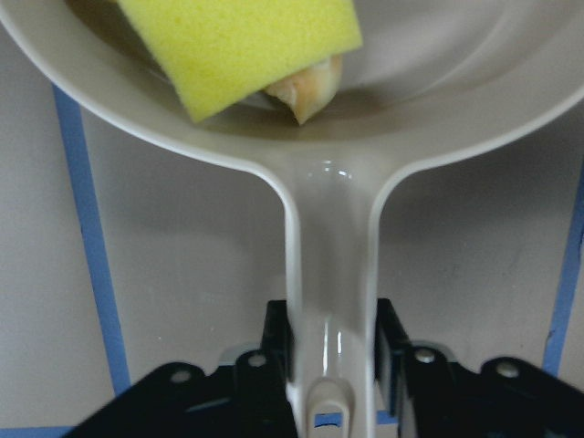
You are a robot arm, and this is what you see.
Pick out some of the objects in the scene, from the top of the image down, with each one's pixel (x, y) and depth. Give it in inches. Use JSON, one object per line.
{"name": "yellow sponge", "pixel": [215, 54], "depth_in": 5.4}
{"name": "garlic clove", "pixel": [308, 90], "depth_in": 6.2}

